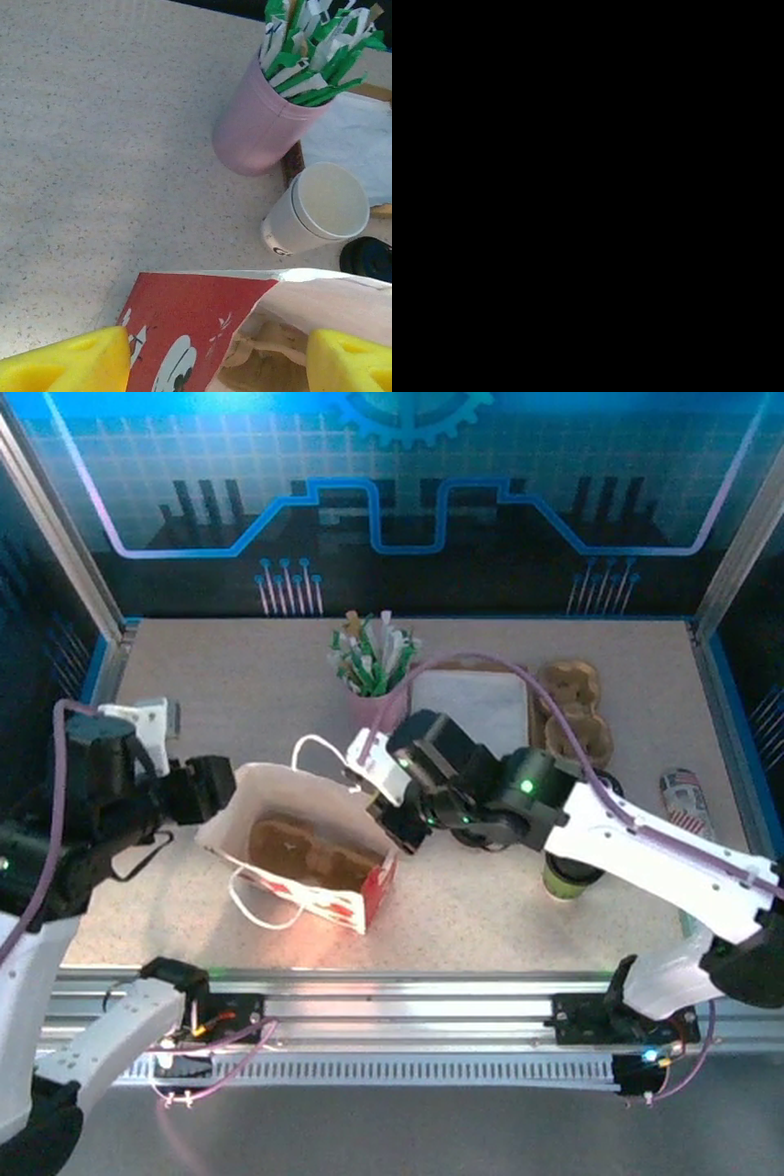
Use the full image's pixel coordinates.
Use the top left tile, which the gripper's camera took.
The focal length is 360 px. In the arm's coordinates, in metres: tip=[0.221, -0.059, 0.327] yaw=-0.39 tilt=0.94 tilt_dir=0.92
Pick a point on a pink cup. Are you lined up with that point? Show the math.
Pink cup: pixel (263, 125)
Going straight down, the gripper lands at: (117, 366)
Gap right in the picture ≈ 0.123 m
Gap up in the picture ≈ 0.255 m
Picture right, in the arm's axes = (cos(yaw), sin(yaw)) = (cos(-0.39), sin(-0.39)) = (0.925, -0.380)
Picture up, in the arm's axes = (-sin(yaw), cos(yaw)) = (0.380, 0.925)
Move = gap right × picture right + gap up × picture up = 0.123 × (0.925, -0.380) + 0.255 × (0.380, 0.925) = (0.211, 0.189) m
Target = tip + move = (0.221, -0.059) + (0.211, 0.189) = (0.432, 0.130) m
Length of the move = √(0.211² + 0.189²) = 0.283 m
Lined up (within 0.02 m)? 0.283 ≥ 0.02, so no
